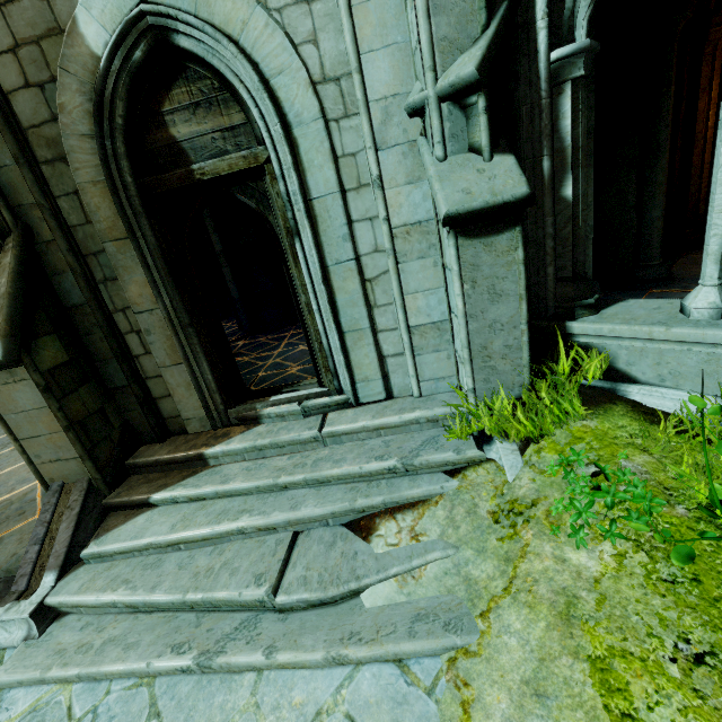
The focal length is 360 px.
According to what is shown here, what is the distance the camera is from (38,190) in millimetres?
3535

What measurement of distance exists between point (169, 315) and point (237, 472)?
188cm

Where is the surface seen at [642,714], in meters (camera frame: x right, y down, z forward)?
(1.33, 1.67, 1.71)

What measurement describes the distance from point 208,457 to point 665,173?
6.91 metres

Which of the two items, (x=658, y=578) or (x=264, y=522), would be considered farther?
(x=264, y=522)

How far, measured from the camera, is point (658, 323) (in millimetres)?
2977

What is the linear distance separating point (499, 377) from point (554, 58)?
2.60 metres

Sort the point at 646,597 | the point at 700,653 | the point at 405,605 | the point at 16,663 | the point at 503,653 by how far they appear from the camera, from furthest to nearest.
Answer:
the point at 16,663 → the point at 405,605 → the point at 503,653 → the point at 646,597 → the point at 700,653

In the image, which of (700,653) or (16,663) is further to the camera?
(16,663)

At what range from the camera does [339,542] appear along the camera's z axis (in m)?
3.19

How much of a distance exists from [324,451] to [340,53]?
372 centimetres

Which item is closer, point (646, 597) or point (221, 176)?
point (646, 597)

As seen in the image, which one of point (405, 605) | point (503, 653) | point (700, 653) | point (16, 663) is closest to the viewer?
point (700, 653)

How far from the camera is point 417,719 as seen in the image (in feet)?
6.97

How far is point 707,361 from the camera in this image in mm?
2822

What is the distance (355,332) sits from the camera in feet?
13.0

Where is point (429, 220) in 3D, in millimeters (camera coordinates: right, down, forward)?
(661, -1359, 3494)

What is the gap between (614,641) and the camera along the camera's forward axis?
1952 mm

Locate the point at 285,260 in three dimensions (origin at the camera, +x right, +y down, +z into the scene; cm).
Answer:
(-81, -108, 388)

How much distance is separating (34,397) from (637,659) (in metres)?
5.13

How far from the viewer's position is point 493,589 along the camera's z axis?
253cm

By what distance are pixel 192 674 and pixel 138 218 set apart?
13.1ft

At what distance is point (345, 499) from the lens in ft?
11.1
